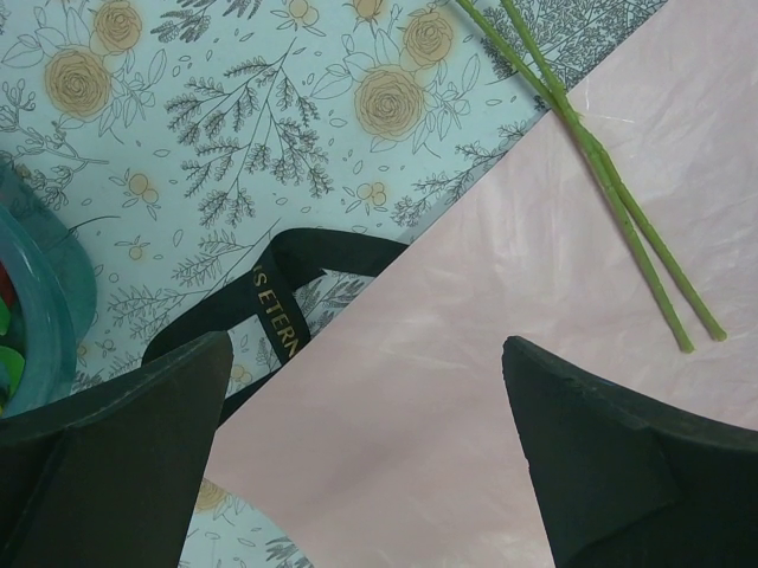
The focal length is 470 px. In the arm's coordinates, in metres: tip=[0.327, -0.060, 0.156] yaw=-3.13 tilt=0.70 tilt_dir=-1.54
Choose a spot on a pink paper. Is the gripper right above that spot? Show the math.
Pink paper: at (377, 449)
Going straight down, the gripper lands at: (373, 282)
Gap right in the picture ≈ 0.003 m
Gap up in the picture ≈ -0.113 m
Picture right, in the arm's axes = (cos(yaw), sin(yaw)) = (cos(-3.13), sin(-3.13)) = (-1.000, -0.012)
Picture up, in the arm's axes = (-sin(yaw), cos(yaw)) = (0.012, -1.000)
Move = gap right * picture right + gap up * picture up = 0.003 * (-1.000, -0.012) + (-0.113) * (0.012, -1.000) = (-0.004, 0.113) m
New position = tip + move = (0.327, -0.060) + (-0.004, 0.113) = (0.323, 0.053) m
Length of the move = sqrt((-0.004)^2 + 0.113^2) = 0.113 m
Lined up (within 0.02 m)? 0.113 >= 0.02, so no
